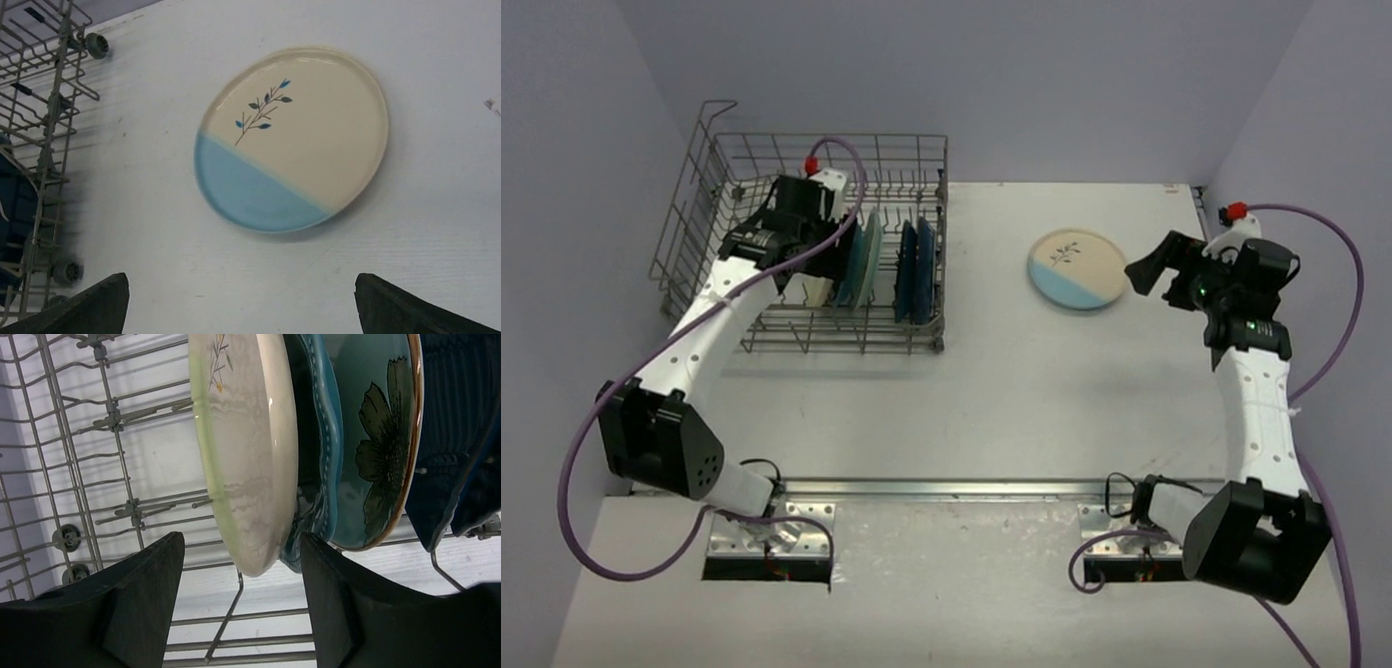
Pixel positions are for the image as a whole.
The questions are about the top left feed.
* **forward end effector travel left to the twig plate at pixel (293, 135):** 25.9cm.
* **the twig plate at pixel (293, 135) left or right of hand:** Right.
